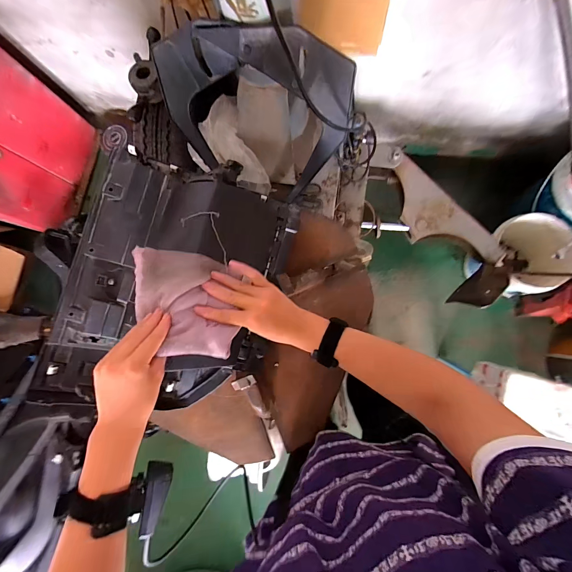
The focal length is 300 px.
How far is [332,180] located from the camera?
0.837 m

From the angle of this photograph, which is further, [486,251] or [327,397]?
[486,251]

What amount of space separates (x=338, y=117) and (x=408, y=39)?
529 millimetres

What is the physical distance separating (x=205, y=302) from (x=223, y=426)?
1.187 feet

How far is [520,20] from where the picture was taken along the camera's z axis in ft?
2.359

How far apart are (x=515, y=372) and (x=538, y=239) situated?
0.601 metres

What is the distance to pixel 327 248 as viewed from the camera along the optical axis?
622 mm

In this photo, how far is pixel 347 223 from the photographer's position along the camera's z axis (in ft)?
3.151

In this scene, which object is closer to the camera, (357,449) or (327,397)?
(357,449)

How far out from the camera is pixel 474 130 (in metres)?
1.121

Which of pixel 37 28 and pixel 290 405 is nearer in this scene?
pixel 290 405

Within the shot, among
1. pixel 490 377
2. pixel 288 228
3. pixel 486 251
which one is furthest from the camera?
pixel 486 251

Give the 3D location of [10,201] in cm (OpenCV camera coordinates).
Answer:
(-111.3, -34.0, 119.6)

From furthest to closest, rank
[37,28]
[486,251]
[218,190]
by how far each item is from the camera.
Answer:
[37,28]
[486,251]
[218,190]

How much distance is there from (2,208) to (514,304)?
2.038 meters

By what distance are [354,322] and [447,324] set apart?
73.6 cm

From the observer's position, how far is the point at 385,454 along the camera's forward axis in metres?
0.392

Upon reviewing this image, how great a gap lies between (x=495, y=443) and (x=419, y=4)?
1071mm

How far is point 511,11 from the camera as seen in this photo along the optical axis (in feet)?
2.323

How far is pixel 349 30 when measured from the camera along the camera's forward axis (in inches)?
27.29

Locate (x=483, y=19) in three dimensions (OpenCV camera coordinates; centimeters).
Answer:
(49.8, -67.0, 74.6)

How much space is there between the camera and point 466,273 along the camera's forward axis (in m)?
1.195

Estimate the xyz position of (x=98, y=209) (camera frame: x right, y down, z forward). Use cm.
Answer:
(-33.6, -13.7, 53.2)
